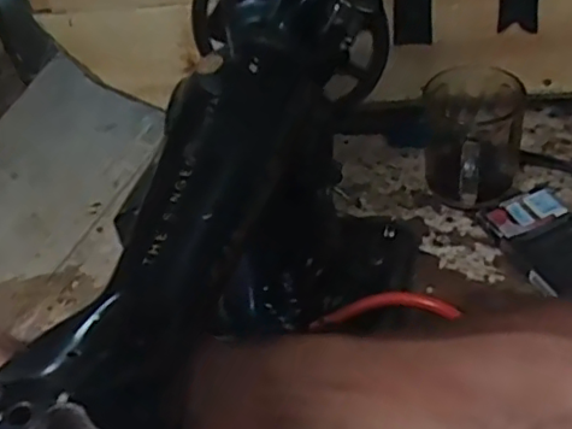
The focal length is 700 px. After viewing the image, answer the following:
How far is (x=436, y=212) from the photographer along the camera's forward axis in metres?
0.533

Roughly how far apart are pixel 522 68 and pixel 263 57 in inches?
10.42

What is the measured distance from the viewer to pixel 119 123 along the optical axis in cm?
65.8

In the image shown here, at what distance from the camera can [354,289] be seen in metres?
0.486

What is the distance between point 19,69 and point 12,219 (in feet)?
1.387

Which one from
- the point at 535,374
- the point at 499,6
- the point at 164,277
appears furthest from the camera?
the point at 499,6

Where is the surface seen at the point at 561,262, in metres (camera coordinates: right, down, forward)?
(0.183, 0.032, 0.466)

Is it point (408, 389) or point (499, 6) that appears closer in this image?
point (408, 389)

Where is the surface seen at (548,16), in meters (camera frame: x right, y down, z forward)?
(0.202, -0.152, 0.541)

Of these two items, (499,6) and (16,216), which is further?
(16,216)

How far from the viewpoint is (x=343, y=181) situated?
1.886ft

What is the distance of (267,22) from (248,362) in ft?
0.668

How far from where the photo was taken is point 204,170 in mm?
337

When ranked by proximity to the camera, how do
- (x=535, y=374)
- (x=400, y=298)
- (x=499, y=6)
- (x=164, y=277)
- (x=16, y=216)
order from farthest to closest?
(x=16, y=216) → (x=499, y=6) → (x=400, y=298) → (x=535, y=374) → (x=164, y=277)

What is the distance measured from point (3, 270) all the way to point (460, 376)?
0.373 metres

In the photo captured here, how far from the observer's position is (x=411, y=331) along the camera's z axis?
18.13 inches

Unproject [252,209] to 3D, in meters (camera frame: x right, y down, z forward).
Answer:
(-0.017, -0.003, 0.348)

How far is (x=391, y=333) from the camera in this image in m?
0.464

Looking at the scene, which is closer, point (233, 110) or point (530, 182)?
point (233, 110)

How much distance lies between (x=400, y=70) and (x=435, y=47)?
0.112 ft

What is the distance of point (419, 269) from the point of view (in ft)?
1.652

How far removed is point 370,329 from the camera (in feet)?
1.529

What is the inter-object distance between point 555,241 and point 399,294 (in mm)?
114
